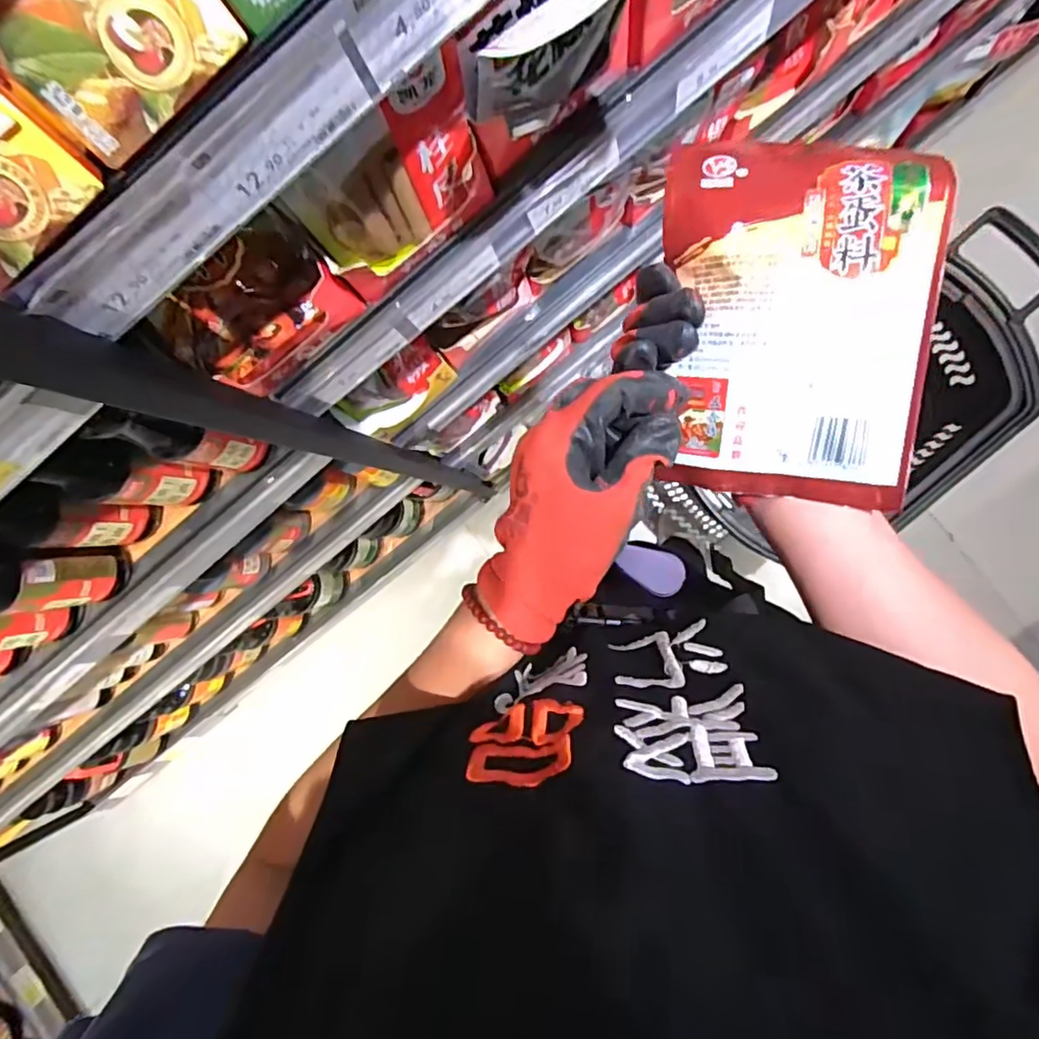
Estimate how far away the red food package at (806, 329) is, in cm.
30.4
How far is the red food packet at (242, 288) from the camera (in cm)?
46.2
